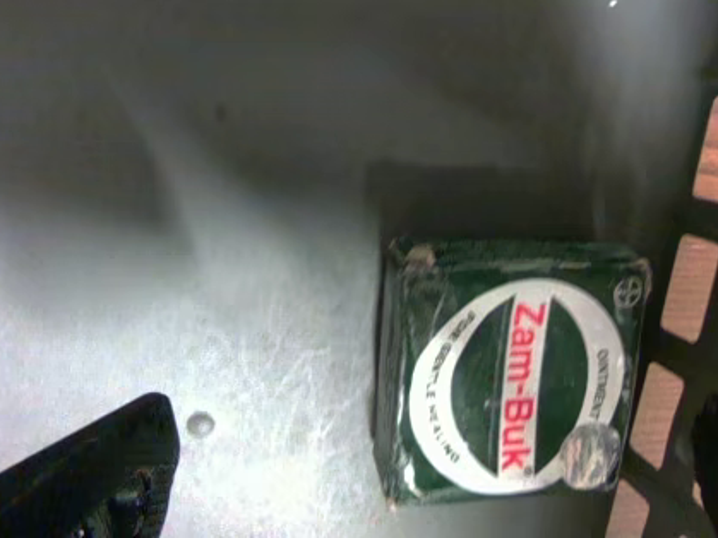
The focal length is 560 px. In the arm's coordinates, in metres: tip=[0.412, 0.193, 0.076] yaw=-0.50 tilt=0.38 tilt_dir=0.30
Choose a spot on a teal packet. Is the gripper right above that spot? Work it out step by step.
Teal packet: at (508, 348)
Spot straight below the gripper: (384, 346)
Gap right in the picture ~ 0.029 m
Gap up in the picture ~ -0.003 m
Picture right, in the arm's axes = (cos(yaw), sin(yaw)) = (cos(-0.50), sin(-0.50)) = (0.878, -0.479)
Picture up, in the arm's axes = (-sin(yaw), cos(yaw)) = (0.479, 0.878)
Move = gap right * picture right + gap up * picture up = 0.029 * (0.878, -0.479) + (-0.003) * (0.479, 0.878) = (0.024, -0.017) m
Target = tip + move = (0.412, 0.193) + (0.024, -0.017) = (0.436, 0.176) m
Length of the move = sqrt(0.024**2 + (-0.017)**2) = 0.029 m
Lined up (within 0.02 m)? 0.029 >= 0.02, so no
